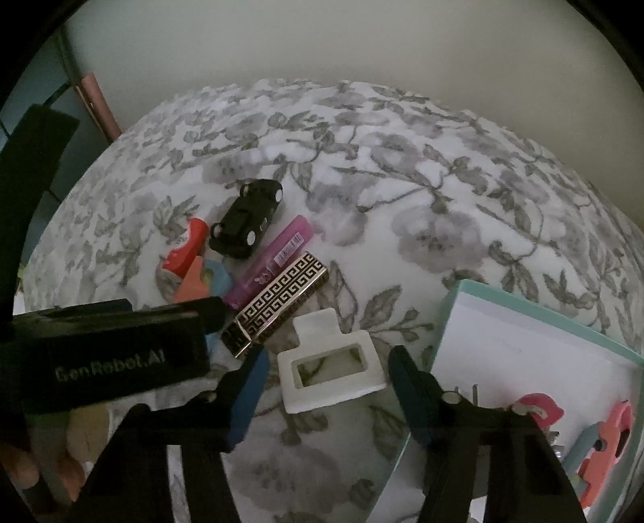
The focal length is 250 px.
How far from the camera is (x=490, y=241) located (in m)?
0.162

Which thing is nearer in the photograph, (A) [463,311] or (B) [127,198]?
(A) [463,311]

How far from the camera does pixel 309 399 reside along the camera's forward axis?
107mm

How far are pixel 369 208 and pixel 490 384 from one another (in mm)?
156

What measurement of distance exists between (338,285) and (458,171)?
0.554 ft

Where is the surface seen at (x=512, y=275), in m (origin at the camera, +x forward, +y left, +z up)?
(0.154, -0.144, 0.006)

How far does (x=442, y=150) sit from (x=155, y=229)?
0.314 meters

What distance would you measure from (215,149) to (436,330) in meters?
0.313

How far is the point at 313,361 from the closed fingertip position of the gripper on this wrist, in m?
0.020

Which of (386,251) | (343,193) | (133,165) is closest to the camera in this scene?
(386,251)

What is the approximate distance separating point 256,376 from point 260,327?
0.162ft

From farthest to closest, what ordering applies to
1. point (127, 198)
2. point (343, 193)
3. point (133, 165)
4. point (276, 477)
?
point (133, 165)
point (127, 198)
point (343, 193)
point (276, 477)

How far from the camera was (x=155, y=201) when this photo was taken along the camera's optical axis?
227 millimetres

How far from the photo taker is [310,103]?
0.287 metres

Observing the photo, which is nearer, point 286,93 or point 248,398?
point 248,398

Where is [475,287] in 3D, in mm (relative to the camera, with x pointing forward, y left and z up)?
(125, -86, -3)

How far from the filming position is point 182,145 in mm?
286

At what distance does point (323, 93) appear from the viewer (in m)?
0.301

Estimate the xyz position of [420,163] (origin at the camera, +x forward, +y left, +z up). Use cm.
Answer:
(20.3, -8.8, 11.3)

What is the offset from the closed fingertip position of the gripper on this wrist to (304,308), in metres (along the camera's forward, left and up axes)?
(0.031, 0.015, 0.020)

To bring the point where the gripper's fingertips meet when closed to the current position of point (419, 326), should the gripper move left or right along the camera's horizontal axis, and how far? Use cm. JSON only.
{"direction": "right", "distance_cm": 5.8}

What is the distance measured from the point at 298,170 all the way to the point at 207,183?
0.337 feet

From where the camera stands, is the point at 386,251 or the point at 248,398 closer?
the point at 248,398

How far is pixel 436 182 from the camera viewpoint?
19.2 cm

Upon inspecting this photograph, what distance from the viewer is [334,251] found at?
0.176 meters

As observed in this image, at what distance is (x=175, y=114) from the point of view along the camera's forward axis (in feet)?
1.202

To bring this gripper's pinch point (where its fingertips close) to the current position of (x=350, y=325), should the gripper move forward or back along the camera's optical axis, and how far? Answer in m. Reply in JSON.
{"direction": "forward", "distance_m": 0.023}
